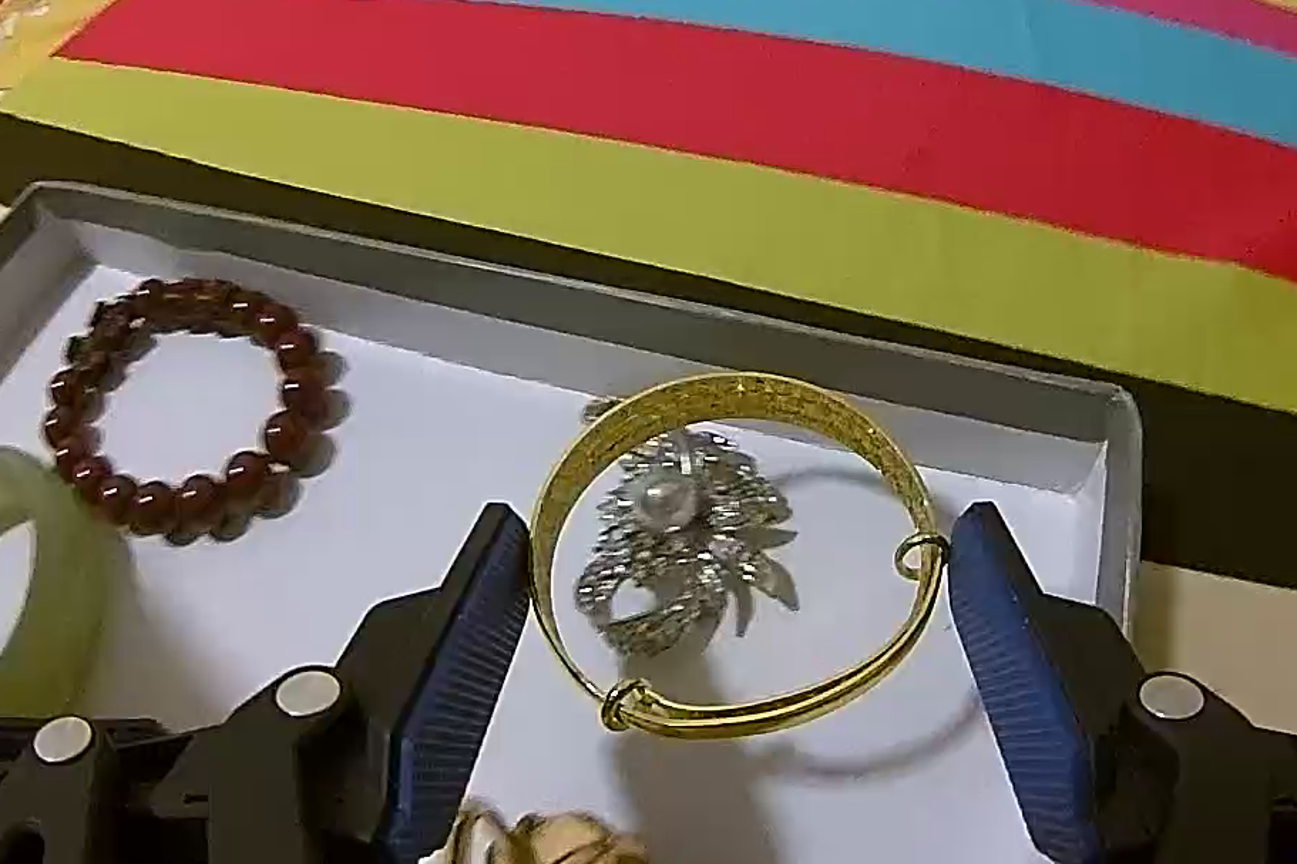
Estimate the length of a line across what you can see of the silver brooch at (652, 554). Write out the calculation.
True size ≈ 4.1 cm
Opposite edges: (574, 592), (782, 494)
Size in pixels = √((782 − 574)² + (592 − 494)²) = 230 px
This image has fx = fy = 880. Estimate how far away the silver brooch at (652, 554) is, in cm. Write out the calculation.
Depth = focal length × true size / size in pixels = 880 × 4.1 / 230 = 15.7 cm
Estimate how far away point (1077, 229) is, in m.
0.211
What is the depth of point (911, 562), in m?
0.149
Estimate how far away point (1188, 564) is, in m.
0.149
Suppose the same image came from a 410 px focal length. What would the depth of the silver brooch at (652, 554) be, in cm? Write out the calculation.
Depth = focal length × true size / size in pixels = 410 × 4.1 / 230 = 7.3 cm
